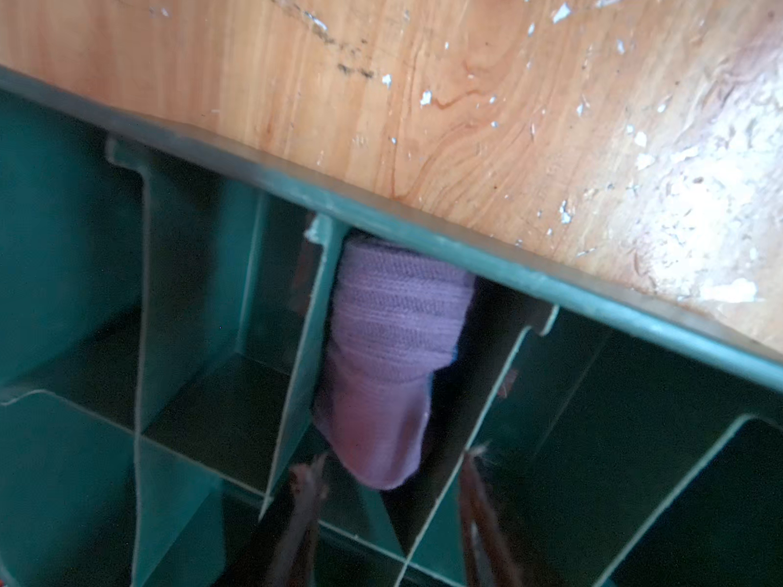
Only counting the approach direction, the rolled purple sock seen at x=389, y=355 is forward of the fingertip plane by 25 millimeters.
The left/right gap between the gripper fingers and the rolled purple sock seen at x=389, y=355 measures 3 millimeters to the right.
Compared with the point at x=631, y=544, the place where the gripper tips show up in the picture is higher.
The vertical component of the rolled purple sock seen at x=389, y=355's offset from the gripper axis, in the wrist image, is 20 millimeters up.
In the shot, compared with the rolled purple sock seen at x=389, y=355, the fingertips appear lower.
